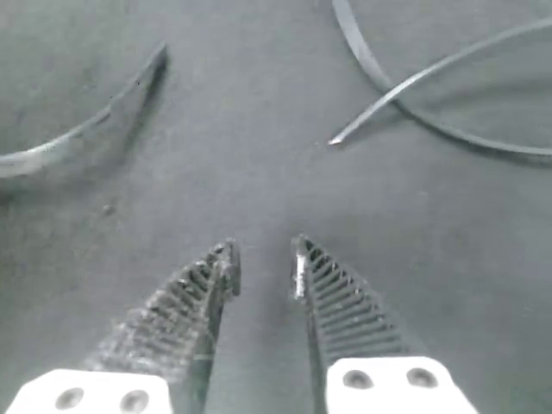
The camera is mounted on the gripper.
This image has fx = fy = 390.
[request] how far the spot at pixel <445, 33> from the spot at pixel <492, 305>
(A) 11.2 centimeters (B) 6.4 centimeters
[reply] A
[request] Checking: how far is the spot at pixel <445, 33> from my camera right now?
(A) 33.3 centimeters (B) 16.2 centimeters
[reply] B
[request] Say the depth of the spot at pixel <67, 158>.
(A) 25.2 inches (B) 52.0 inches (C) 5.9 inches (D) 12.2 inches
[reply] C
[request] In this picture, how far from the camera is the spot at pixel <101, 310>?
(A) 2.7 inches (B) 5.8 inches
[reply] B
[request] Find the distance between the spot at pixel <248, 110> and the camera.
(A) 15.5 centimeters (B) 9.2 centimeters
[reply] A
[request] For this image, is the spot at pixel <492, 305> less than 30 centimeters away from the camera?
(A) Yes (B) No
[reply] A
